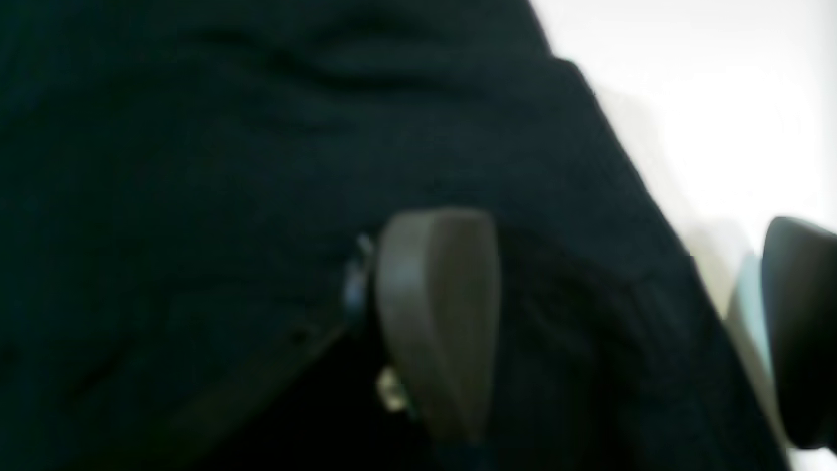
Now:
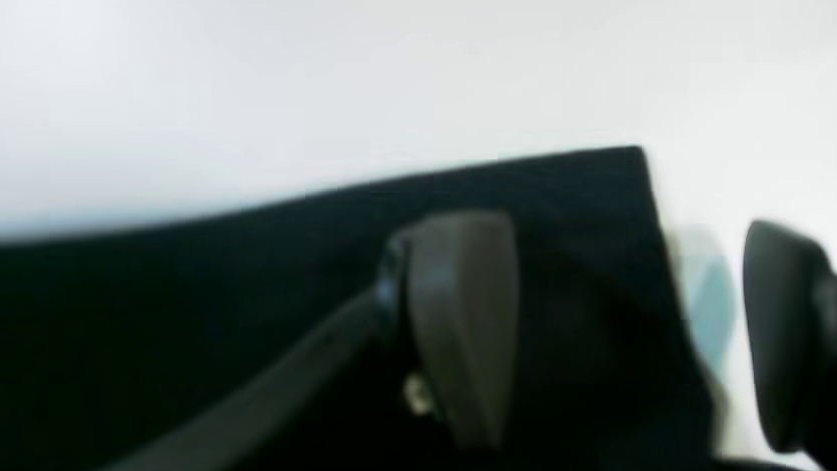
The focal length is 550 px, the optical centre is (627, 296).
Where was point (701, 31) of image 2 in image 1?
out of view
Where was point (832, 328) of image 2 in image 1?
on the gripper
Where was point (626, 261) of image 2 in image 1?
moved
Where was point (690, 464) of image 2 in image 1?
moved
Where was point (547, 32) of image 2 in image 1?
out of view
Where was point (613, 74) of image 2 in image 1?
out of view
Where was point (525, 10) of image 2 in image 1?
out of view
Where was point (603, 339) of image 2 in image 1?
moved
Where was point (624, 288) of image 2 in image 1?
moved
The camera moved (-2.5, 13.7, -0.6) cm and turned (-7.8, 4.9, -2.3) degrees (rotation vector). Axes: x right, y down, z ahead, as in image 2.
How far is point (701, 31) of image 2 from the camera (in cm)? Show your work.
In image 1: out of view, so can't triangulate
Depth ≈ 12.5 cm
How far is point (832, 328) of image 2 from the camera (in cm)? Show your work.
In image 1: it moves with the camera, so can't triangulate
Depth ≈ 7.9 cm
